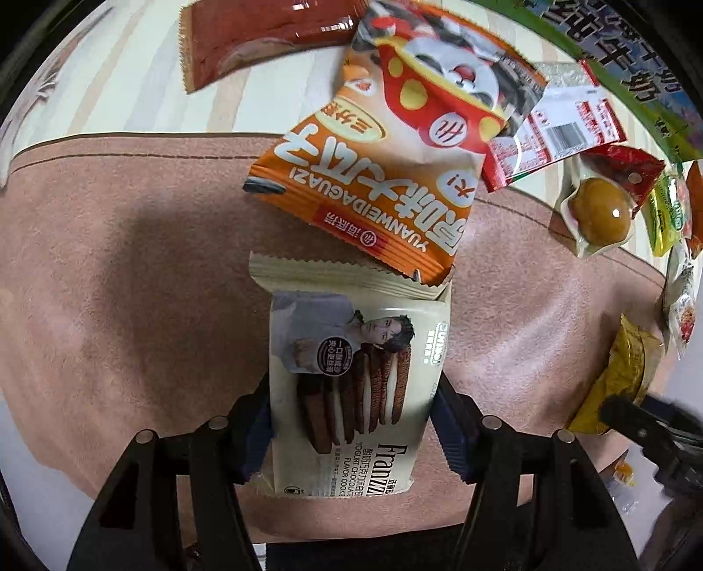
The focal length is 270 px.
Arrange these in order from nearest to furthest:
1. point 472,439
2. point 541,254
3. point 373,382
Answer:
point 472,439 < point 373,382 < point 541,254

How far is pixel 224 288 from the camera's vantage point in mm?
120

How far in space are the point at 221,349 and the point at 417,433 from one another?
100mm

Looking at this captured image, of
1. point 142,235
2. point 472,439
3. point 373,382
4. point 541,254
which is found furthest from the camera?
point 541,254

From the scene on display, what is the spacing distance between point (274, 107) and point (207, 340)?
0.125 meters

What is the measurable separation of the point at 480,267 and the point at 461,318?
0.101 ft

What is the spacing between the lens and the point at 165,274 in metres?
0.115

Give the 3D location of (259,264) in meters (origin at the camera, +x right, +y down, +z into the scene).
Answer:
(-0.031, -0.012, 0.089)

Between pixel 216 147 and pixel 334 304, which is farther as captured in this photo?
pixel 216 147

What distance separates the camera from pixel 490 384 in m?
0.148

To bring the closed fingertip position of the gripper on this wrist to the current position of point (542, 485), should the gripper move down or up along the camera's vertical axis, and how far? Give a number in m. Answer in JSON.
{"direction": "down", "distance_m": 0.020}

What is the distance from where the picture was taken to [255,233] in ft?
0.390

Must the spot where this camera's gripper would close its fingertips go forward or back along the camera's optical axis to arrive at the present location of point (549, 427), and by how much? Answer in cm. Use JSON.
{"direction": "forward", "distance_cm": 3.3}

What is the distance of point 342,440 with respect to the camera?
0.299 feet

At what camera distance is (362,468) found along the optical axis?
0.313 feet

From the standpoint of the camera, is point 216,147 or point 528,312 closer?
point 216,147

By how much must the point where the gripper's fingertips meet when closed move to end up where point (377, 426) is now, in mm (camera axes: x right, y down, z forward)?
(10, 12, -39)

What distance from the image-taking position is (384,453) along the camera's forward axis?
95 mm

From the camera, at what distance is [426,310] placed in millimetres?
86

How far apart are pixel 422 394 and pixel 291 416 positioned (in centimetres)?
4.7

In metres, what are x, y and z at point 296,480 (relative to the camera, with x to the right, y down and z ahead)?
(-0.022, 0.074, 0.091)

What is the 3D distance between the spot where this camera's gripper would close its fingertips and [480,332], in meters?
0.078

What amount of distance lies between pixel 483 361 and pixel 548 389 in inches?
3.13

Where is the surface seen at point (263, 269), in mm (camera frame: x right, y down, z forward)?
(-30, -10, 89)

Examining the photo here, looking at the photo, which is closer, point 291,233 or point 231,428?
point 231,428

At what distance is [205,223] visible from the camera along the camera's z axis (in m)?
0.115
